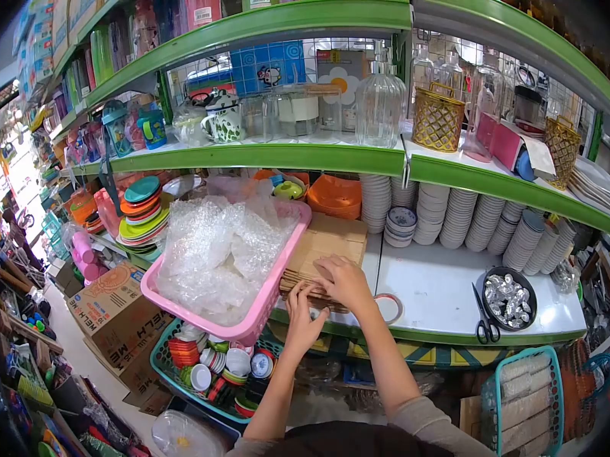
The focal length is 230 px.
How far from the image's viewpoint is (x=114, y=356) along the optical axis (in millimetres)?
464

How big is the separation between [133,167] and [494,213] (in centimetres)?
103.7

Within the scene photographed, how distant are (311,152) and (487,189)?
1.095ft

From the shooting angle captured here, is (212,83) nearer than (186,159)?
No

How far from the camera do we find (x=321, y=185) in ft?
2.498

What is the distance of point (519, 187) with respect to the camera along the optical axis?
0.960 feet

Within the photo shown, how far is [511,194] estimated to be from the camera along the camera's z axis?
311 millimetres

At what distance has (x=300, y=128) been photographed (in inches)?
16.73

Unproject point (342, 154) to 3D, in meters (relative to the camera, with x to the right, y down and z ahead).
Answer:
(0.060, -0.119, 0.359)

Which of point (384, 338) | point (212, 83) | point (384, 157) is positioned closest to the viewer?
point (384, 157)

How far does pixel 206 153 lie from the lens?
0.424 meters

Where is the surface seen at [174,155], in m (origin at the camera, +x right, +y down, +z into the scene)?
(-0.297, -0.167, 0.455)

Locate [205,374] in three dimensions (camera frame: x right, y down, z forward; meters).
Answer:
(-0.329, 0.488, 0.613)

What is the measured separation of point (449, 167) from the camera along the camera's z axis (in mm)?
318

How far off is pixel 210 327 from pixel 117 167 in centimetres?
57.1

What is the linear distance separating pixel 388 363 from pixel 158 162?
0.659 m

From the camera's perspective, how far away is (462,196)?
52.8cm

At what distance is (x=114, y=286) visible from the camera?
599 millimetres

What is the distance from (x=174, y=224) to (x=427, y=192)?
0.664m

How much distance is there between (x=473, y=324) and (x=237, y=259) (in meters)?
0.592

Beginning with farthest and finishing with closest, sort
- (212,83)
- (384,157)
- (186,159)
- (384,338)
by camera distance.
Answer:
(212,83) > (186,159) > (384,338) > (384,157)

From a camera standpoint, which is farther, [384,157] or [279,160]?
[279,160]
